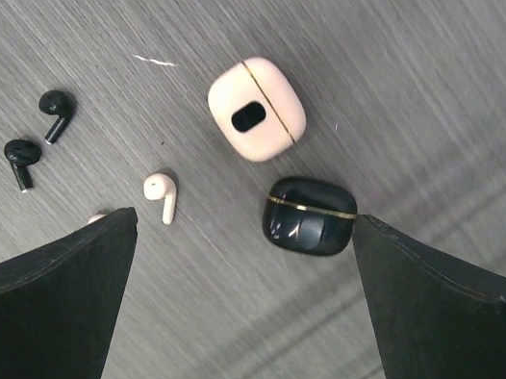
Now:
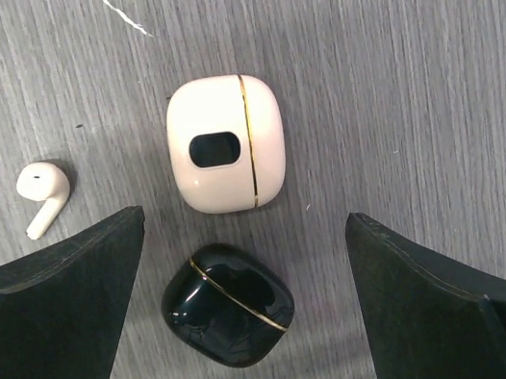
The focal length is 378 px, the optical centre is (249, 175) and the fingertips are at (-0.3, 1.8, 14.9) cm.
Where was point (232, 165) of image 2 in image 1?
[263, 121]
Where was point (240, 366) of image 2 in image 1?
[336, 252]
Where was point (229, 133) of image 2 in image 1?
[252, 102]
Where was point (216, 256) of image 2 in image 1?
[286, 185]
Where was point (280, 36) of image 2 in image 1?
[259, 18]
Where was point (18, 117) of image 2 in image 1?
[127, 155]
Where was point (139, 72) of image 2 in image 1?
[181, 91]
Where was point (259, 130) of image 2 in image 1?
[271, 90]
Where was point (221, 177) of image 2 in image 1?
[261, 133]
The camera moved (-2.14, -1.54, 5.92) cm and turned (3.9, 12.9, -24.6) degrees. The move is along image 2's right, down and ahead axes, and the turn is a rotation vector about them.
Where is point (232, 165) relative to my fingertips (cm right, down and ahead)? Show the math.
Match in image 1: (263, 121)
Lens distortion: small
Corrected for the turn = (263, 121) rotated by (-3.9, -12.9, 24.6) degrees = (196, 139)
Disparity in x = 196 − 232 = -36 px
Pixels from centre = 196 − 249 = -53 px
Depth = (focal length × move right − pixels from centre × move ahead) / disparity = (378 × (-2.14) − (-53) × 5.92) / (-36) = (-808.92 − (-313.76)) / (-36) = -495.16 / (-36) = 13.8 cm
Right of the camera = (x − centre x) × depth / focal length = (232 − 249) × 13.8 / 378 = -0.6 cm
Down from the camera = (y − centre y) × depth / focal length = (165 − 175) × 13.8 / 378 = -0.4 cm
Offset = (right, down, depth) − fingertips = (-0.6, -0.4, 13.8) − (-0.3, 1.8, 14.9) = (-0.3, -2.2, -1.1) cm
Between the fingers? no
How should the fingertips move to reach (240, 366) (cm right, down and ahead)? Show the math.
Match in image 1: (336, 252)
Lens distortion: small
Corrected for the turn = (336, 252) rotated by (-3.9, -12.9, 24.6) degrees = (207, 289)
Disparity in y = 289 − 366 = -77 px
Pixels from centre = 289 − 175 = 114 px
Depth = (focal length × move down − pixels from centre × move ahead) / disparity = (378 × (-1.54) − 114 × 5.92) / (-77) = (-582.12 − 674.88) / (-77) = -1257 / (-77) = 16.3 cm
Right of the camera = (x − centre x) × depth / focal length = (240 − 249) × 16.3 / 378 = -0.4 cm
Down from the camera = (y − centre y) × depth / focal length = (366 − 175) × 16.3 / 378 = 8.2 cm
Offset = (right, down, depth) − fingertips = (-0.4, 8.2, 16.3) − (-0.3, 1.8, 14.9) = (-0.1, 6.4, 1.4) cm
Between the fingers? no
